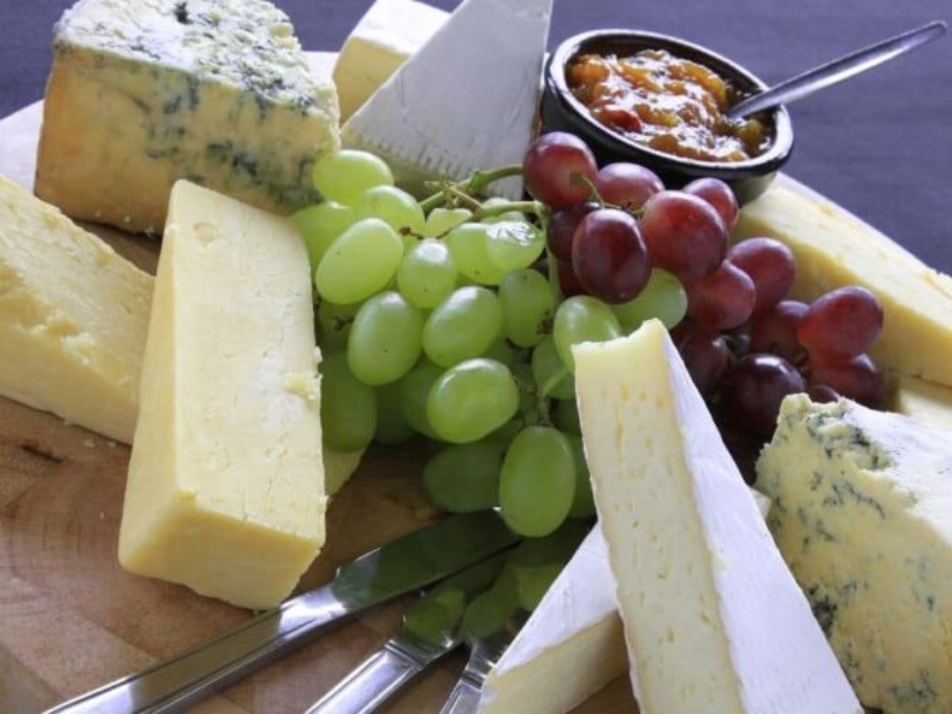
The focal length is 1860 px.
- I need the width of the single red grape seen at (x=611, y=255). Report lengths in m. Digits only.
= 0.022
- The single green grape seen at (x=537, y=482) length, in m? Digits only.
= 0.025
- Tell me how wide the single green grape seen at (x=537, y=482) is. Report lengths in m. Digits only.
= 0.017
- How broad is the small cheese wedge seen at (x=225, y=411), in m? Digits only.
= 0.039
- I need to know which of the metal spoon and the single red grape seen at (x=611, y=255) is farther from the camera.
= metal spoon
